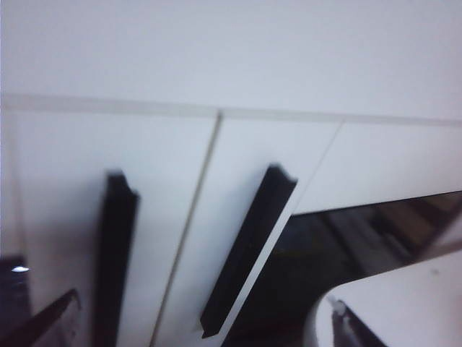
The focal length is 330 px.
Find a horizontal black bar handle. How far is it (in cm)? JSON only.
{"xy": [276, 187], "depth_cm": 16.6}
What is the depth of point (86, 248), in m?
0.153
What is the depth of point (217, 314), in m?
0.226
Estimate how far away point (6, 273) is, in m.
0.141
